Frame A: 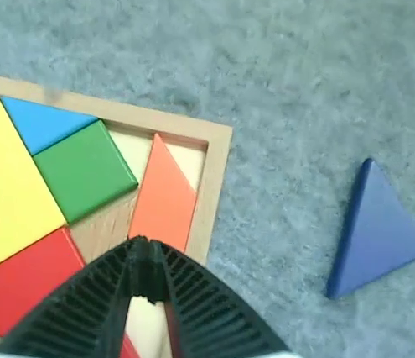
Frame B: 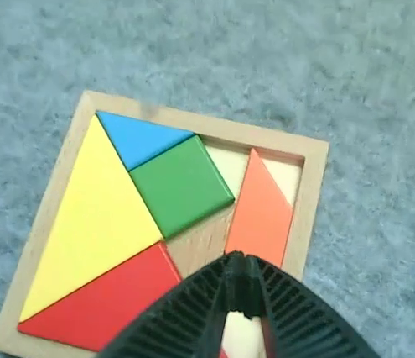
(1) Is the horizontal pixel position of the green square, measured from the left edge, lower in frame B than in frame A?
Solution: no
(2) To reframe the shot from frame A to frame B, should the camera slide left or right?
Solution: left
